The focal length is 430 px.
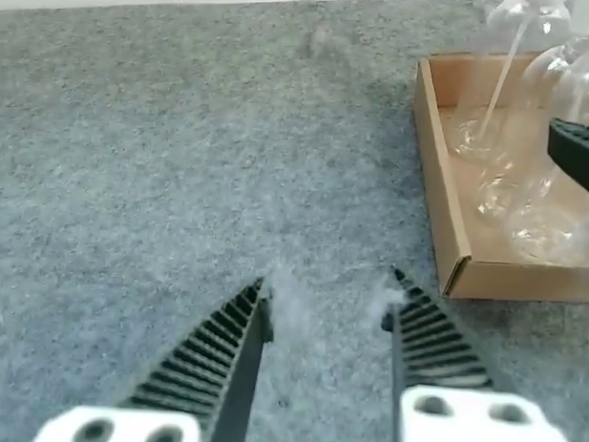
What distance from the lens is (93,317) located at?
0.23m

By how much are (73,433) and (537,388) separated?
0.652 ft

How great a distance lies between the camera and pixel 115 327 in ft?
0.75

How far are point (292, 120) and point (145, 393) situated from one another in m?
0.25

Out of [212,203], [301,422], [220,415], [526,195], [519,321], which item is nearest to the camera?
[220,415]

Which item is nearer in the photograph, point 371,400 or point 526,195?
point 371,400

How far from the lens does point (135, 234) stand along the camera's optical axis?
0.858 ft

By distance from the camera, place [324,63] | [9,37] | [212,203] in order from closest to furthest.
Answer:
[212,203] < [324,63] < [9,37]

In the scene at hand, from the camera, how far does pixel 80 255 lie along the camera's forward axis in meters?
0.26

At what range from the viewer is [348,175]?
0.28 metres

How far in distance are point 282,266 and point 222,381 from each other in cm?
15.5

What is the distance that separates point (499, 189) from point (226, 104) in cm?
20.0

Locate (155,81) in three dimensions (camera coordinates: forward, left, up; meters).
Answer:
(0.348, 0.112, 0.112)

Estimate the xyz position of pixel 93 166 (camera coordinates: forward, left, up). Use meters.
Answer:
(0.297, 0.138, 0.037)

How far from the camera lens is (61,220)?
27.2cm

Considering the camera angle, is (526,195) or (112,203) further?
(112,203)

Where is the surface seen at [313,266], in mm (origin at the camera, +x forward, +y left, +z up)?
(241, -11, -26)

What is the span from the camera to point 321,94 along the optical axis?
326 millimetres

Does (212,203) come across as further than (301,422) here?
Yes

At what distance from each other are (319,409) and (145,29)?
0.36m

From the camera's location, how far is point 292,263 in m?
0.24

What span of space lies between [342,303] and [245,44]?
9.85 inches

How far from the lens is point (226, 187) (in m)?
0.28
